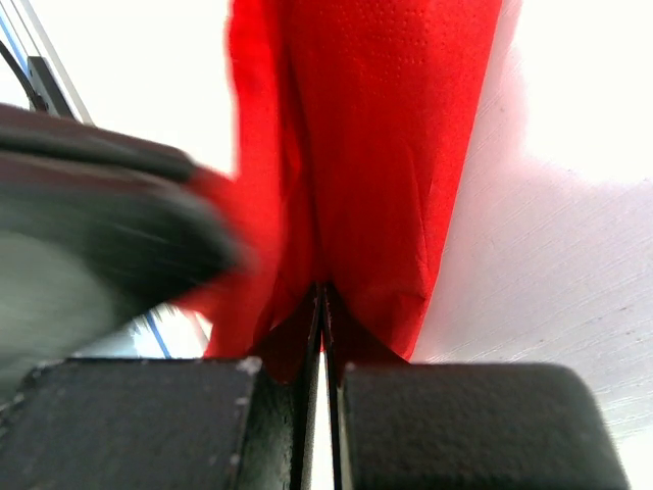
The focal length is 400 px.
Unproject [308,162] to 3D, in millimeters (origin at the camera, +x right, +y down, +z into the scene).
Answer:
(-6, -24, 117)

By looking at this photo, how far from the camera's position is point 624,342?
0.279ft

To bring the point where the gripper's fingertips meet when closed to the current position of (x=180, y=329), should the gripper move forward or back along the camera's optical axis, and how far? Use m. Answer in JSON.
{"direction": "forward", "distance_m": 0.128}

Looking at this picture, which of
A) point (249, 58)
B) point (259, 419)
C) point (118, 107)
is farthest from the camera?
point (118, 107)

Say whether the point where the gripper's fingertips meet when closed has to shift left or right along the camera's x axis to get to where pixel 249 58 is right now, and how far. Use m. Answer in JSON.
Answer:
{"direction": "left", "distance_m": 0.019}

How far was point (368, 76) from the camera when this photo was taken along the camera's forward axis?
95 millimetres

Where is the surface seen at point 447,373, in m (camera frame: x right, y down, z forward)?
(0.010, 0.010, 0.033)

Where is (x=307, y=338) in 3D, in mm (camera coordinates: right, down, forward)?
(-5, 22, 92)

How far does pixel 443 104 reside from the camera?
8.8 centimetres

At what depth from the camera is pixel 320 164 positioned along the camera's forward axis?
0.113m

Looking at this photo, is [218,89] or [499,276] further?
[218,89]

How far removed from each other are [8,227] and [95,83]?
0.952 feet

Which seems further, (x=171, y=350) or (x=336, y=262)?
(x=171, y=350)

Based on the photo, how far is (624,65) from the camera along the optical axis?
7.3 cm

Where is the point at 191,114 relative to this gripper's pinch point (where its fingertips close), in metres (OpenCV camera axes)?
(-0.062, -0.080, 0.039)

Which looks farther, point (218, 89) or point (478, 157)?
point (218, 89)

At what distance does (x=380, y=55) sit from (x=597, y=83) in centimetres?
4.4

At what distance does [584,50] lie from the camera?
0.076 meters

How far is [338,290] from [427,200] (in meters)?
0.045

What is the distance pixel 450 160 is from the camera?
9.4 centimetres

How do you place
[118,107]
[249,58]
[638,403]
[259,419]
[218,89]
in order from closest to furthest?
[259,419] < [638,403] < [249,58] < [218,89] < [118,107]

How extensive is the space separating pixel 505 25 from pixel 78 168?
8.7 centimetres

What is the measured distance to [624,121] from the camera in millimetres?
75

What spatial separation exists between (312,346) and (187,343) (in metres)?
0.215

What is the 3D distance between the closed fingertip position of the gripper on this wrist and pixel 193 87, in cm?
11.1

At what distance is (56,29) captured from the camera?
0.970ft
